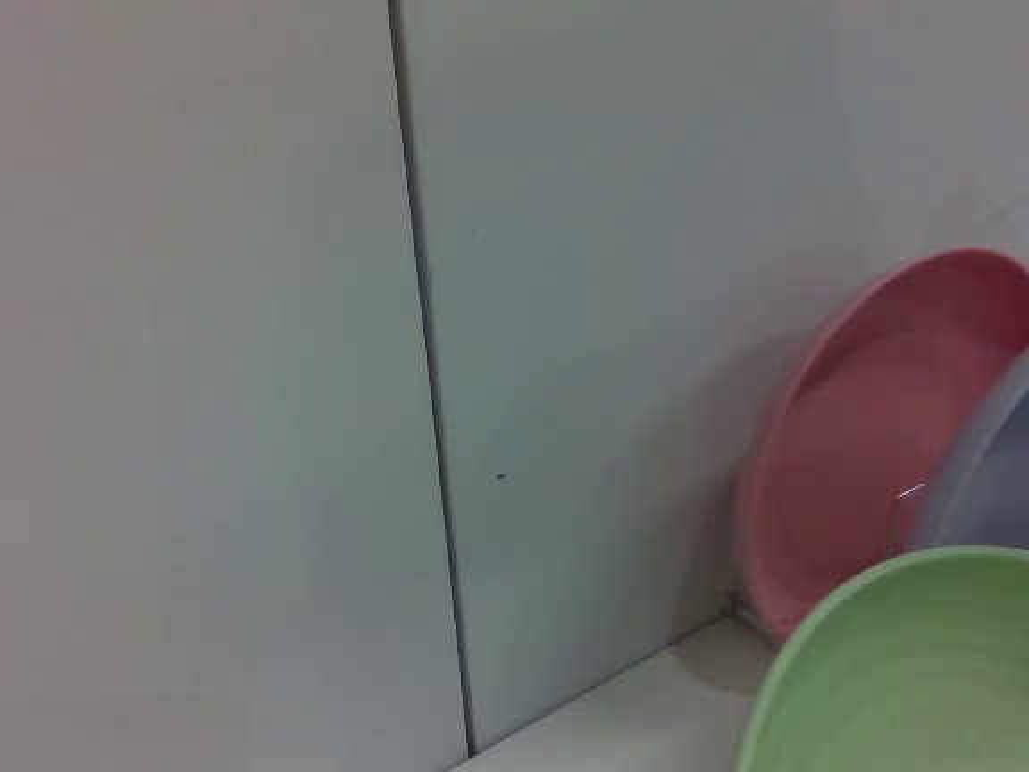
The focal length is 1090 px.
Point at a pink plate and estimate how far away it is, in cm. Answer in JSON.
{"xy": [860, 424], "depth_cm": 49.3}
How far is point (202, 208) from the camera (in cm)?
32.6
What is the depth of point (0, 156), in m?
0.289
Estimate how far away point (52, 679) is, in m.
0.358
